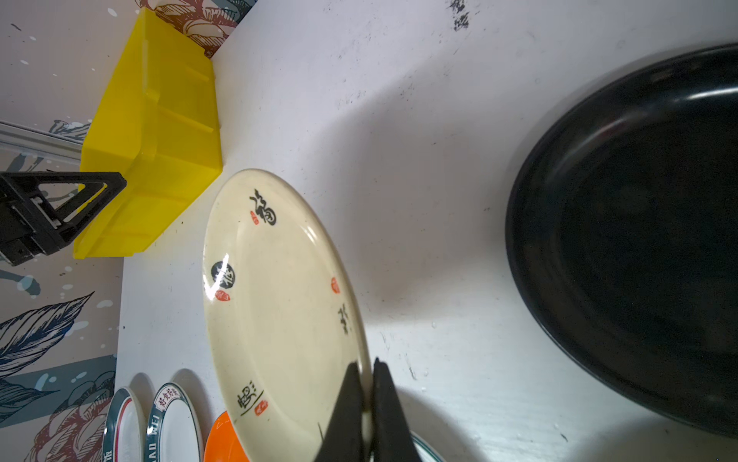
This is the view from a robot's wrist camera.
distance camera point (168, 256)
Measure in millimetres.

470 mm

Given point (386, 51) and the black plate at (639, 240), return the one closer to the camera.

the black plate at (639, 240)

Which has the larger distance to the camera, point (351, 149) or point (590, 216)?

point (351, 149)

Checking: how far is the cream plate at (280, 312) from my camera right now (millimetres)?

147 mm

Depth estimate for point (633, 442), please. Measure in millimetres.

125 mm

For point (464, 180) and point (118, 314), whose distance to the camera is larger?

point (118, 314)

